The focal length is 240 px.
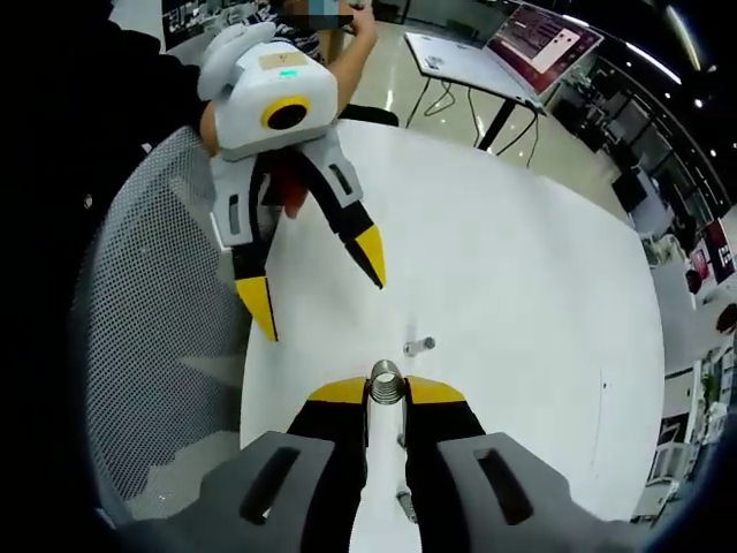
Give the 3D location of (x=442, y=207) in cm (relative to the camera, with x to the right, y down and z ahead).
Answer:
(9.8, -9.9, 35.2)

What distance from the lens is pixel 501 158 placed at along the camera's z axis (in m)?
0.453

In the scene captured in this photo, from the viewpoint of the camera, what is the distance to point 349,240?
17.8 cm

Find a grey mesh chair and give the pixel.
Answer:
(151,347)

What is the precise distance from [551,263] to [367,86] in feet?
8.113

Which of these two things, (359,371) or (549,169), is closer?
(359,371)

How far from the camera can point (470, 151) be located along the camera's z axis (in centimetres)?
43.7

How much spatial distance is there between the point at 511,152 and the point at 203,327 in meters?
2.320

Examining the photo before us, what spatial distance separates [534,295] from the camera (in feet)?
1.043

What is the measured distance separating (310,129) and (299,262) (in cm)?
17.3

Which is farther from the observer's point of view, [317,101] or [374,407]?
[374,407]

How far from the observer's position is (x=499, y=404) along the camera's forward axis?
24.4 cm

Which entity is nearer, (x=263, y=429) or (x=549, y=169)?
(x=263, y=429)

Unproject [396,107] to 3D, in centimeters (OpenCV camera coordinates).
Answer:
(16.5, -144.9, 178.1)

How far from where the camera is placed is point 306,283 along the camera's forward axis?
271mm

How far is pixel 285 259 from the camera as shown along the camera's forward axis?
0.278 meters

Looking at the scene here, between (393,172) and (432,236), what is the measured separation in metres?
0.129

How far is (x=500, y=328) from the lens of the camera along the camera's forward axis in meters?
0.286
